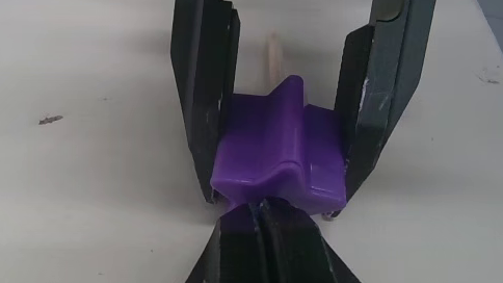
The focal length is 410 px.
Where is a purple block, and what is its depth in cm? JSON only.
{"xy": [280, 146], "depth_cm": 9.0}
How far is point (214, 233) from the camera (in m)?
0.083
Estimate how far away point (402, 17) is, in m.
0.090
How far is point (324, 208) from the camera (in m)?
0.095
